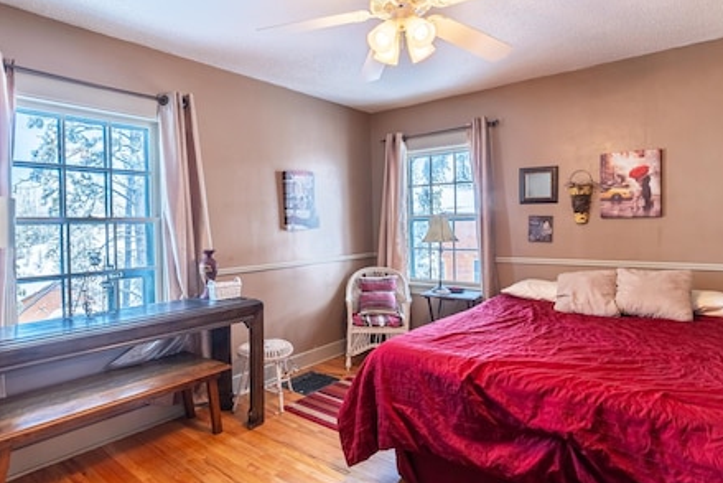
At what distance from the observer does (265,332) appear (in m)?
3.82

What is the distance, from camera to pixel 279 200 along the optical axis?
3872 millimetres

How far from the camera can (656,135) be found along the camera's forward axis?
309 cm

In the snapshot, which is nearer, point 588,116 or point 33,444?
point 33,444

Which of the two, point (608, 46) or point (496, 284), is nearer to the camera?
point (608, 46)

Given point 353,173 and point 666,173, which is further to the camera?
point 353,173

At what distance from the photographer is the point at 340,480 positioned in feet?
7.43

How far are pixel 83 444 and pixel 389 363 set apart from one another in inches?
75.8

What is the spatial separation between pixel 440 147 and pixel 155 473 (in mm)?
3325

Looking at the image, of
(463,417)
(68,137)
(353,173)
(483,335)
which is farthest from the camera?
(353,173)

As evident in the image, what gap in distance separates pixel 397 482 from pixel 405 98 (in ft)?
10.6

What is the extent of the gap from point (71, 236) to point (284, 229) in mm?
1530

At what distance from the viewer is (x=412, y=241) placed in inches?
178

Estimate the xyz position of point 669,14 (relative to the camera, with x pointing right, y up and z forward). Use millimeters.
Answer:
(1761, 1293, 2499)

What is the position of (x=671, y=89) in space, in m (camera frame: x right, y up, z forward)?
(2.15, 1.05, 3.02)

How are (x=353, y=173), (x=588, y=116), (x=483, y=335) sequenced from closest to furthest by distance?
(x=483, y=335) → (x=588, y=116) → (x=353, y=173)

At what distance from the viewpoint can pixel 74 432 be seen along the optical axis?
2.64m

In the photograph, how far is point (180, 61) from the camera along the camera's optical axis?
3257mm

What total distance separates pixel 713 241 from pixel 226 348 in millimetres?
3380

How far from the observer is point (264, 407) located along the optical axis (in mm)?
3026

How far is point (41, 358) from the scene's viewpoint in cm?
214

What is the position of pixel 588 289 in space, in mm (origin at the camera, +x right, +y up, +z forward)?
(1490, -314, 2840)

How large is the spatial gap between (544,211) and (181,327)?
9.19ft
